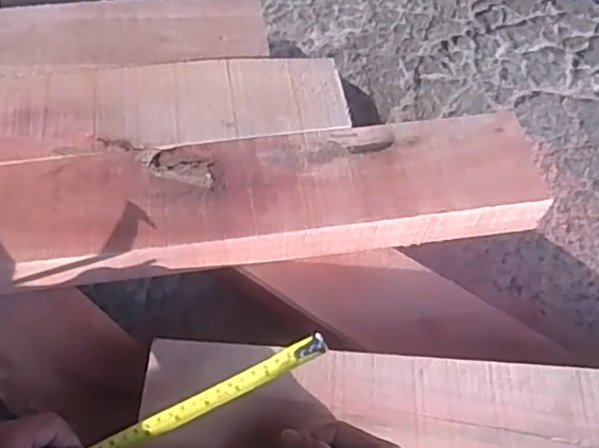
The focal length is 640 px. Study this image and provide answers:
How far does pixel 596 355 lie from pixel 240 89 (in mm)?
471

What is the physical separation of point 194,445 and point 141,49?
1.515ft

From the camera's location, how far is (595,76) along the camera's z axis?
89.1 cm

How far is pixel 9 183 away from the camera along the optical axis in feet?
2.08

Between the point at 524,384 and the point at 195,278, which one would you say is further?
the point at 195,278

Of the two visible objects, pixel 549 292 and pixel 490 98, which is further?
pixel 490 98

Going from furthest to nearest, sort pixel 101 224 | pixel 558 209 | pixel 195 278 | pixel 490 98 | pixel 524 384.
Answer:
pixel 490 98 > pixel 558 209 > pixel 195 278 > pixel 101 224 > pixel 524 384

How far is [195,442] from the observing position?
1.663 feet

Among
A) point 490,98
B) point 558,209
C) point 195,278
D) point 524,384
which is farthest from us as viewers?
point 490,98

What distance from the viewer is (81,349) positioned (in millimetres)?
614

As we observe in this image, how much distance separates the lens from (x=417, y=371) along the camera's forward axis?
0.56 meters

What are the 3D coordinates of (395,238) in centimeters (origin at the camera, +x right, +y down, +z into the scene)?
(9.8, 1.4, 67.1)

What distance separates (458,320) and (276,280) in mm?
182

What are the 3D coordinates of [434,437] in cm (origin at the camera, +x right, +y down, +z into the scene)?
(10.8, 17.1, 53.2)

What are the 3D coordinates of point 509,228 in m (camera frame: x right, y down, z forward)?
(0.221, 0.004, 0.695)

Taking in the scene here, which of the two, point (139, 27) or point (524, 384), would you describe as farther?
point (139, 27)

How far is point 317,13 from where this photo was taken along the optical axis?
95.0 centimetres

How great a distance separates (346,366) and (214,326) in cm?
19.8

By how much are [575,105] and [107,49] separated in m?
0.61

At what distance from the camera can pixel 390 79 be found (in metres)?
0.89

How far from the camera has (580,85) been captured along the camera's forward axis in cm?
88.5

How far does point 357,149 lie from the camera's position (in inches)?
26.77

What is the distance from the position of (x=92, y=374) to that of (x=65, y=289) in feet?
0.31
